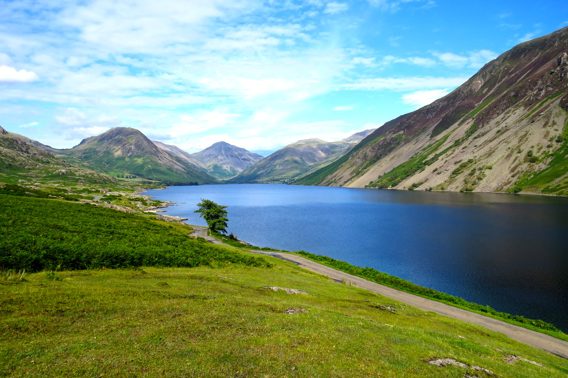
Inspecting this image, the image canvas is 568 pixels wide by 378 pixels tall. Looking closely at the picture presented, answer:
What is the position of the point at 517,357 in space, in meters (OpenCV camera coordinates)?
(19.17, 13.80, 21.86)

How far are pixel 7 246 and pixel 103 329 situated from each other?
1825 cm

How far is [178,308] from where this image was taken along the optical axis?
1909cm

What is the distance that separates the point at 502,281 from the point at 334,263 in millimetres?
32604

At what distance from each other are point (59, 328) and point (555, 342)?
47025 mm

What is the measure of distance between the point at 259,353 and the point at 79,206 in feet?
177

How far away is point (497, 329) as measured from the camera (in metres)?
32.6

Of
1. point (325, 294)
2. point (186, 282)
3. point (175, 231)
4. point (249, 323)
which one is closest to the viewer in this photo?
point (249, 323)

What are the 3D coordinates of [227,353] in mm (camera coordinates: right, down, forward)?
(-2947, 8616, 13984)

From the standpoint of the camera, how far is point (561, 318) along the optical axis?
3894 centimetres

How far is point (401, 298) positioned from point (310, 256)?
2822 cm

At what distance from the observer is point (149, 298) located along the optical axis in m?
20.5

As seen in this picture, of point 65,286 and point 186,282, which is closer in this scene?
point 65,286

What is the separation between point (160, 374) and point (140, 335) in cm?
392

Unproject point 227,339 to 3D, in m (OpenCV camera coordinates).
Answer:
(-3.26, 8.76, 15.48)

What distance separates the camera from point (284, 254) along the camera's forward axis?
68.2 metres

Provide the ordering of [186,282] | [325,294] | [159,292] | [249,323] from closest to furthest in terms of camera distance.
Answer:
[249,323] < [159,292] < [186,282] < [325,294]

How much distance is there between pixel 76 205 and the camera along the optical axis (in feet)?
169

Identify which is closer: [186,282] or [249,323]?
[249,323]

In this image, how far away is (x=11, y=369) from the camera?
10219mm

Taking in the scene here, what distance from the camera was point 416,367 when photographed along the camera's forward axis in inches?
612

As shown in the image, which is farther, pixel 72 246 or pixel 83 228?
pixel 83 228

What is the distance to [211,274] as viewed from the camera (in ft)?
110
